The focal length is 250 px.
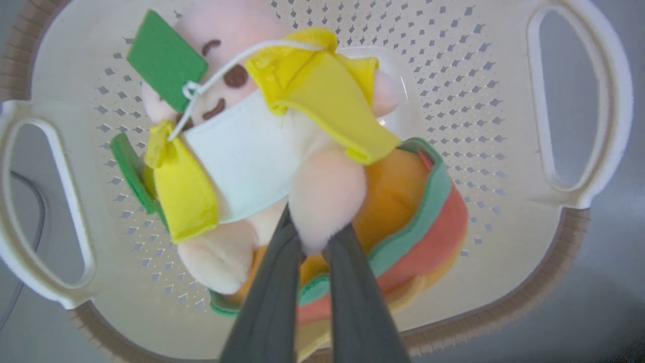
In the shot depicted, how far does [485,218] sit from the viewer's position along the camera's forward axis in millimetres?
191

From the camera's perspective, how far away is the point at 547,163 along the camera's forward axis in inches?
5.82

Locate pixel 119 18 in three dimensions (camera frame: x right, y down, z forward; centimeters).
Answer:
(-12.0, -9.3, 14.0)

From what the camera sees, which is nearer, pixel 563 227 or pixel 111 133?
pixel 563 227

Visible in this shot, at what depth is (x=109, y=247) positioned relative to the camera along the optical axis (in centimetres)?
15.9

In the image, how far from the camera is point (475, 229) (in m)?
0.196

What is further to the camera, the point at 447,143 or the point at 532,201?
the point at 447,143

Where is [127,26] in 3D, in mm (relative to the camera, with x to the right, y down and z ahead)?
(-120, -92, 147)

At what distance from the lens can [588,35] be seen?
0.369 ft

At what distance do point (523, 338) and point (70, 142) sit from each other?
0.488 meters

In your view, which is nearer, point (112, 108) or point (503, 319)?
point (503, 319)

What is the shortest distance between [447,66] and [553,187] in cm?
12.7

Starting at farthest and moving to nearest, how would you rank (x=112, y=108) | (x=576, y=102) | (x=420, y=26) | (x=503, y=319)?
(x=576, y=102) > (x=420, y=26) > (x=112, y=108) > (x=503, y=319)

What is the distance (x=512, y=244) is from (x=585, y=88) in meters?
0.254

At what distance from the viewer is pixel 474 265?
0.581ft

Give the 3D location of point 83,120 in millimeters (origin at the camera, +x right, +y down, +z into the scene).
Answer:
(-151, -35, 151)

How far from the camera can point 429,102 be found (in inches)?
9.98

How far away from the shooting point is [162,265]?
0.602 ft

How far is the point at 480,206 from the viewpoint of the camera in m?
0.198

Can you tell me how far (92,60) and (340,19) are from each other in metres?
0.175

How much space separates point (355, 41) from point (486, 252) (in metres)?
0.210

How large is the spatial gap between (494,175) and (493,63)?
0.083m

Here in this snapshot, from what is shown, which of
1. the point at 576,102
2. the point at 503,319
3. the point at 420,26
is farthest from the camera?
the point at 576,102
